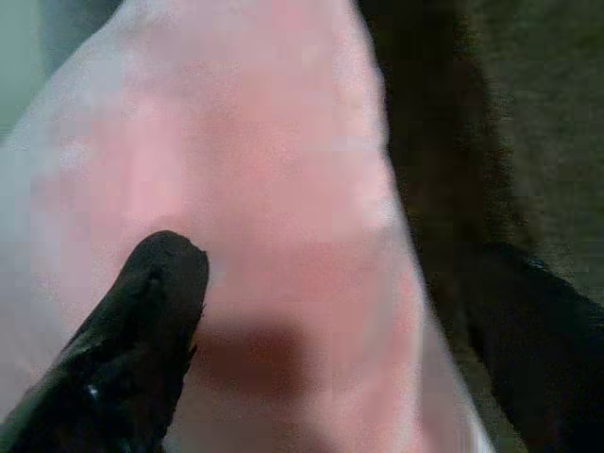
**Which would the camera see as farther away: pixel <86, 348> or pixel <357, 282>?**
pixel <357, 282>

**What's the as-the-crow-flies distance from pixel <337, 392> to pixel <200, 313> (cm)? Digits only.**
4.1

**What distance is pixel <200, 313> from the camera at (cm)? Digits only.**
9.6

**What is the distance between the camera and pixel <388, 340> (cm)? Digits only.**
10.1

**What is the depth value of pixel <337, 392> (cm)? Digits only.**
10.1

